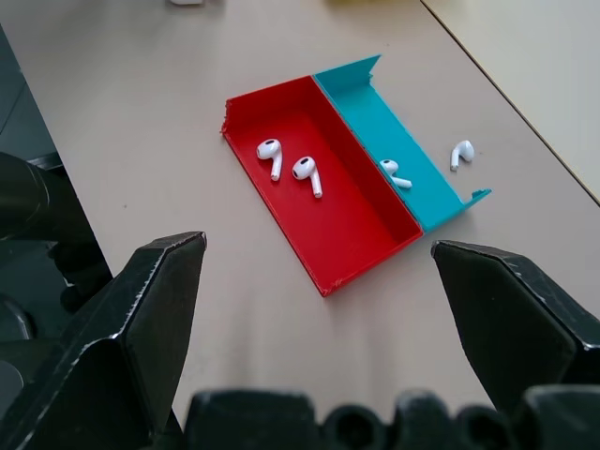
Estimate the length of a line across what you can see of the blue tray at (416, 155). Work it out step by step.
Actual span ≈ 15.1 cm
Edges: (349, 64), (458, 213)
Span in pixels = √((458 − 349)² + (213 − 64)²) = 185 px
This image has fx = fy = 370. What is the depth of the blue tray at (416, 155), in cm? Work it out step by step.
Depth = focal length × actual span / span in pixels = 370 × 15.1 / 185 = 30.2 cm
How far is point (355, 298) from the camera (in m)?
0.25
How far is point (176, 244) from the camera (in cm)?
8.3
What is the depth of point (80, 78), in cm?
27.5
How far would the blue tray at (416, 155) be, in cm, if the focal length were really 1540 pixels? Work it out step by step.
Depth = focal length × actual span / span in pixels = 1540 × 15.1 / 185 = 125.7 cm
